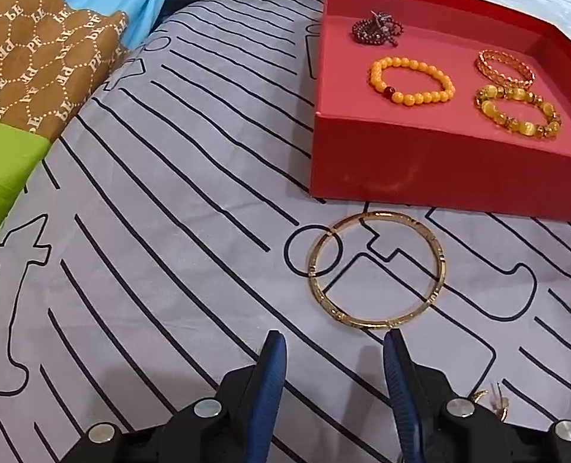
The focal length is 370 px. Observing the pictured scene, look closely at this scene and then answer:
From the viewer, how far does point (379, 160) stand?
0.147m

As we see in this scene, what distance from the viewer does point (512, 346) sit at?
0.131 meters

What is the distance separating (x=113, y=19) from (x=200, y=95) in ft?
0.499

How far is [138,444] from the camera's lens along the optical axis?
2.80 inches

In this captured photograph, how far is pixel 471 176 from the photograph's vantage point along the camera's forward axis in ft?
0.485

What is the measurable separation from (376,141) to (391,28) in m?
0.215

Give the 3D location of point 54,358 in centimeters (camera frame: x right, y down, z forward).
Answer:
(-10.2, 5.2, 12.8)

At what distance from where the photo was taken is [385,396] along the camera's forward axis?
0.123 metres

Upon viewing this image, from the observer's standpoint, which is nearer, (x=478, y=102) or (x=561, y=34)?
(x=478, y=102)

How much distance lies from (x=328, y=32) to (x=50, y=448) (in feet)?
1.099

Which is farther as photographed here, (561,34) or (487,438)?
(561,34)

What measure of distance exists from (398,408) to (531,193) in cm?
13.0

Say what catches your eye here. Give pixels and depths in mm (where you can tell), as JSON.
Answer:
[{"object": "gold chain bracelet", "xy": [504, 67]}, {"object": "gold bangle", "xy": [377, 272]}, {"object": "red tray", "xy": [451, 180], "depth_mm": 151}, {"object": "orange bead bracelet", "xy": [410, 82]}, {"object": "yellow stone bracelet", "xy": [516, 112]}]

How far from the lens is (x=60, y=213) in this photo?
0.559 feet

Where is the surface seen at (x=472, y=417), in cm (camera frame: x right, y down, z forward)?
(4.0, 4.1, 6.5)

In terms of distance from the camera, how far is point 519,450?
0.057m

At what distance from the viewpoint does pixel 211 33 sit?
283mm

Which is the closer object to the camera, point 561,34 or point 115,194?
point 115,194
